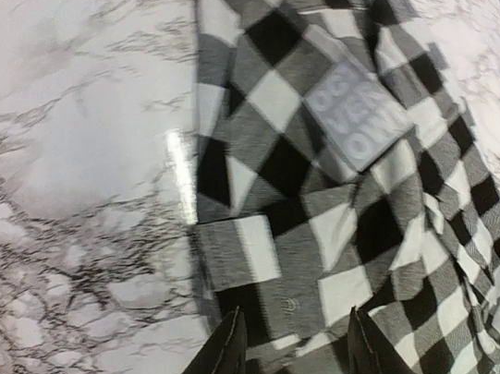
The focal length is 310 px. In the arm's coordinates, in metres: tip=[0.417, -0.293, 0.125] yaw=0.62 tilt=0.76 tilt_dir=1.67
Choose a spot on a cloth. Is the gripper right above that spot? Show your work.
Cloth: at (322, 223)
Going straight down, the gripper lands at: (237, 286)
Offset right in the image ≈ 0.058 m
Offset up in the image ≈ 0.036 m
Image right, in the arm's axes = (cos(yaw), sin(yaw)) = (cos(0.62), sin(0.62)) = (0.814, 0.581)
Image up, in the arm's axes = (-sin(yaw), cos(yaw)) = (-0.581, 0.814)
Move = offset right × image right + offset up × image up = 0.058 × (0.814, 0.581) + 0.036 × (-0.581, 0.814) = (0.026, 0.063) m
New position = tip + move = (0.417, -0.293) + (0.026, 0.063) = (0.443, -0.230) m
Distance to move = √(0.026² + 0.063²) = 0.068 m
Lined up (within 0.02 m)? 0.068 ≥ 0.02, so no
